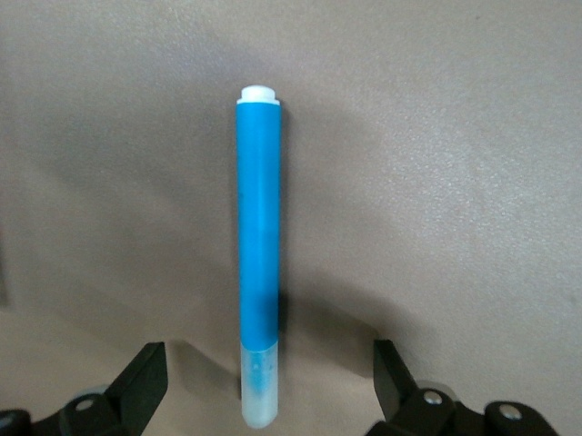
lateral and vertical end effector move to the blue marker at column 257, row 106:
left 0.001 meters, then up 0.102 meters
